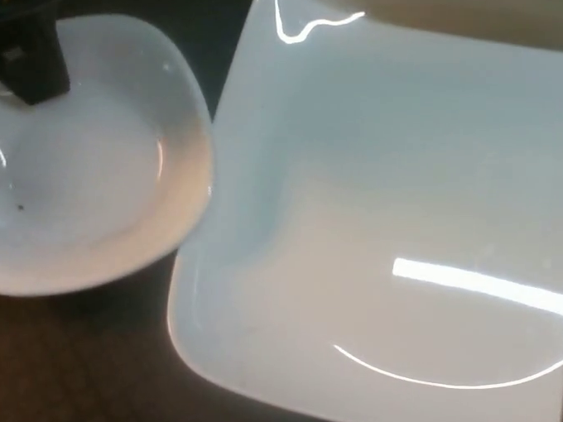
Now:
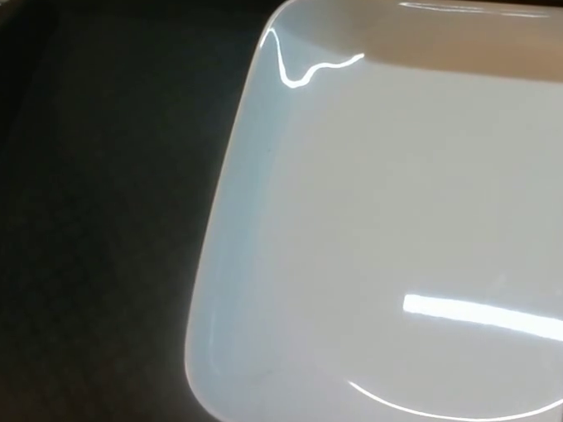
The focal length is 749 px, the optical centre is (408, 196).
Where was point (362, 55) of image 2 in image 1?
[362, 14]
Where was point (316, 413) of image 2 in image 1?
[299, 371]
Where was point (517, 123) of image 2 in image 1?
[515, 92]
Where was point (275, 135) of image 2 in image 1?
[269, 90]
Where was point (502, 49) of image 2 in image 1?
[504, 15]
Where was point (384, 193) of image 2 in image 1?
[377, 155]
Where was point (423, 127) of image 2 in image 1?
[420, 91]
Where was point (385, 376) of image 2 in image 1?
[369, 338]
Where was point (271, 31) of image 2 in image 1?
out of view
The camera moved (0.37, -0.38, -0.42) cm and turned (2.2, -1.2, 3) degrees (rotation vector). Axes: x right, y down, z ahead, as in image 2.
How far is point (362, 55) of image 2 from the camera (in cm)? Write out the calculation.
Same point in image 1: (362, 14)
Lens distortion: small
With the camera's turn undone = (362, 14) rotated by (-2.2, 1.2, -3) degrees = (369, 47)
Shift in y = 47 − 55 = -8 px, too small to triangulate
Depth ≈ 40.9 cm
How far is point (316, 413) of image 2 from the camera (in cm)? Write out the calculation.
Same point in image 1: (299, 371)
Lens distortion: small
With the camera's turn undone = (299, 371) rotated by (-2.2, 1.2, -3) degrees = (324, 406)
Shift in x = 324 − 316 = 8 px, too small to triangulate
Depth ≈ 33.1 cm
